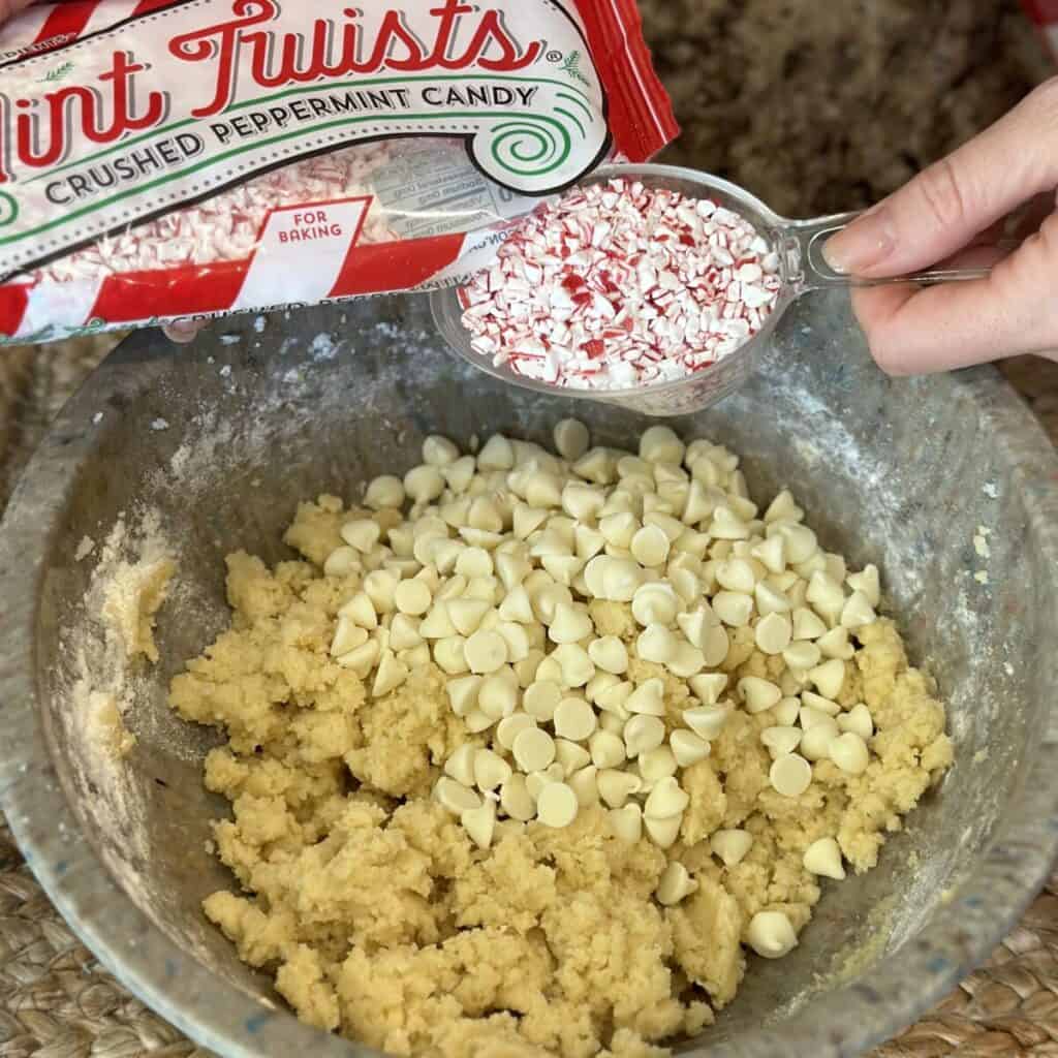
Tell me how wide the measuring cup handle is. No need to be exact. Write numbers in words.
seventeen millimetres

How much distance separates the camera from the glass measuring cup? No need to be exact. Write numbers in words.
four hundred fifty-three millimetres

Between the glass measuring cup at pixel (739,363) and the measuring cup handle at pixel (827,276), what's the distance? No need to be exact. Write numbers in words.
twenty-eight millimetres

